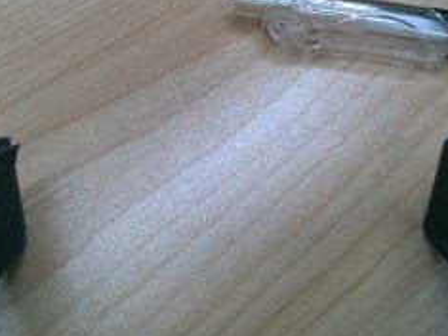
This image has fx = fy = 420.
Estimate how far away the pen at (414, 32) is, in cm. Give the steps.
Actual size ~ 1.5 cm
Endpoints: (410, 64), (418, 7)
Size in pixels = sqrt((418 - 410)**2 + (64 - 7)**2) = 58 px
Depth = focal length * actual size / size in pixels = 420 * 1.5 / 58 = 10.9 cm
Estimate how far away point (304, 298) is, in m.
0.092
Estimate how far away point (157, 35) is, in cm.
11.9
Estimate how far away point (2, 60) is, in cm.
11.5
